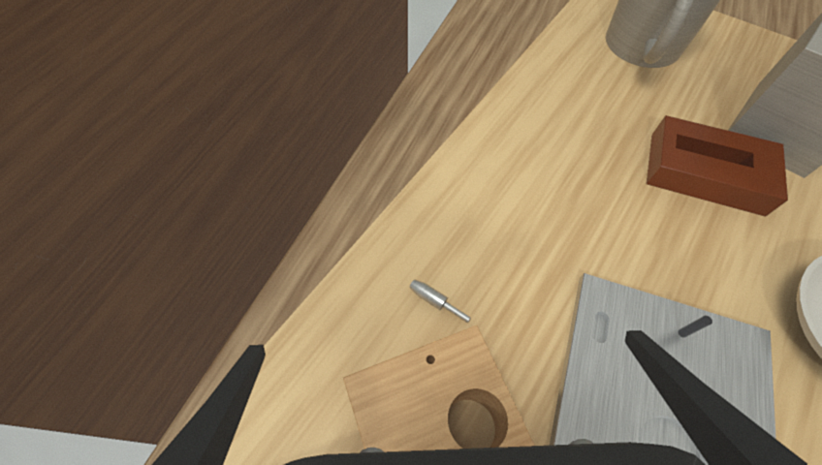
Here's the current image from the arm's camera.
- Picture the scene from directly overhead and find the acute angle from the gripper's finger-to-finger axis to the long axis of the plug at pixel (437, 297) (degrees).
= 37
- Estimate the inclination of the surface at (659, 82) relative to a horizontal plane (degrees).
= 0
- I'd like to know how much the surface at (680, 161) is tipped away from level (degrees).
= 0
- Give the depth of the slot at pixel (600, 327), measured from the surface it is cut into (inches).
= 0.2
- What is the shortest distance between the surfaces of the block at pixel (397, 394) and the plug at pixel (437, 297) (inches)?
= 0.4
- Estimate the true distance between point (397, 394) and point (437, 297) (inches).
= 2.7
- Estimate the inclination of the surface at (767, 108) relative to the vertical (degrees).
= 0
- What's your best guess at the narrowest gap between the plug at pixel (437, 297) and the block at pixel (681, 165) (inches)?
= 6.6
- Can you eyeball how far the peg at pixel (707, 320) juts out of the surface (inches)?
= 0.9
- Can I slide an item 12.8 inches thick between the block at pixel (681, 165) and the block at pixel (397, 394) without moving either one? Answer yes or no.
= No
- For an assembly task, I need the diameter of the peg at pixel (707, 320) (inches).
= 0.2
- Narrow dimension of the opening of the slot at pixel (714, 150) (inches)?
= 0.5
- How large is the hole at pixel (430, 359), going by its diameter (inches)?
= 0.2
